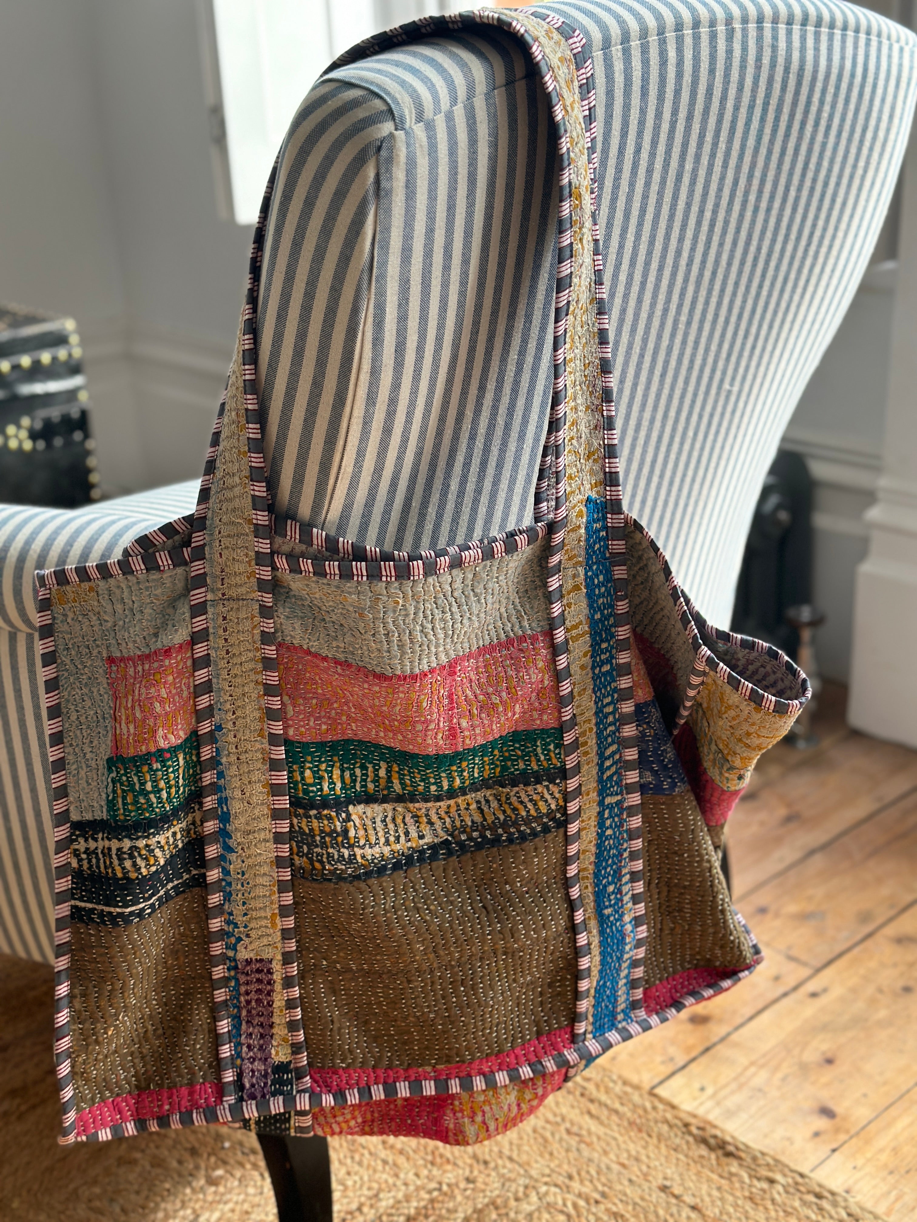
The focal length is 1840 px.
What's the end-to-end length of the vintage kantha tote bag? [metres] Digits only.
0.8
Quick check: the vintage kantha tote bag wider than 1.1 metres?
No.
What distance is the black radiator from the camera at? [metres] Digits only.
2.5
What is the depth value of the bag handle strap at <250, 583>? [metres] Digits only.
1.2
